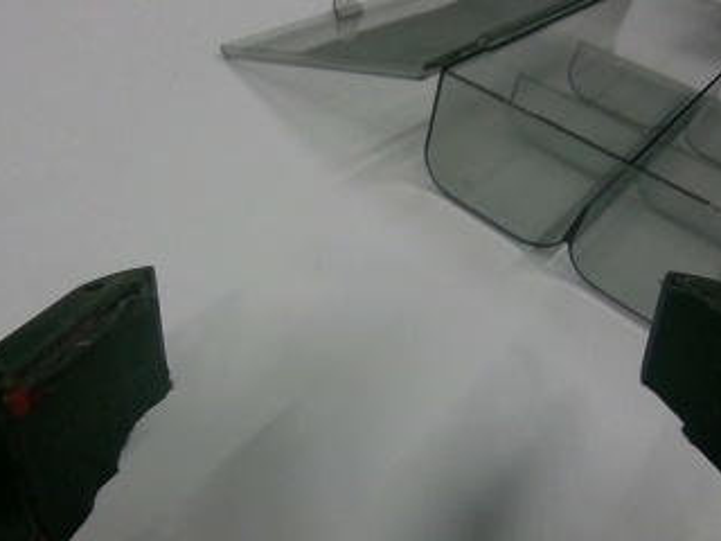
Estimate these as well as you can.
Input: If you measured straight from the surface at (390, 339) to the surface at (663, 235) with a ruler, what would you get (meters)?
Output: 0.118 m.
Input: Work out how far the surface at (183, 163) is from the camera's viewpoint. (in meters)
Output: 0.183 m.
Input: The surface at (21, 192) is it farther from camera than the surface at (370, 109)? Return a boolean.
Output: False
Input: From where the camera is, is the surface at (663, 235) the more distant one compared to the surface at (206, 52)? Return a boolean.
Output: False
